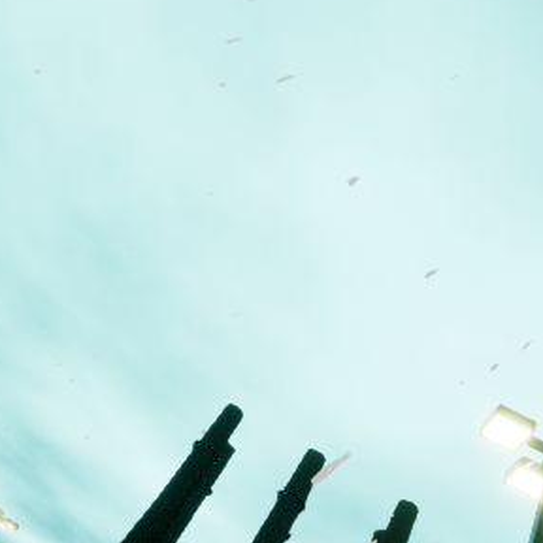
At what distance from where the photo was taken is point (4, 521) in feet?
98.7

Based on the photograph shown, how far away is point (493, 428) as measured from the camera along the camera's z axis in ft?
32.3

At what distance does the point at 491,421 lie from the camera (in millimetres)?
9755

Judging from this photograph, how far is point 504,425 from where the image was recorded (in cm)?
969
